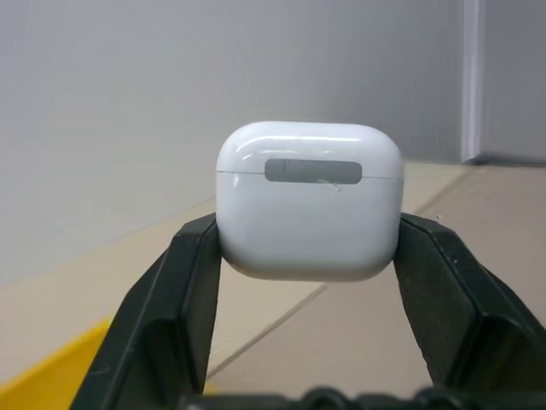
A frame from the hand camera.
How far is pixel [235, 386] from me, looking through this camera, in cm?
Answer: 26.7 centimetres
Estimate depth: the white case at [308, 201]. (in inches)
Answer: 3.3 inches
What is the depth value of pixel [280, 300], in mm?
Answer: 367 millimetres
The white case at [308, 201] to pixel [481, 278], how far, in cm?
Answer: 4.0 centimetres
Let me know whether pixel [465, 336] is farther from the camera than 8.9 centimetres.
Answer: no
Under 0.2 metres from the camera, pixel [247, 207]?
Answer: yes
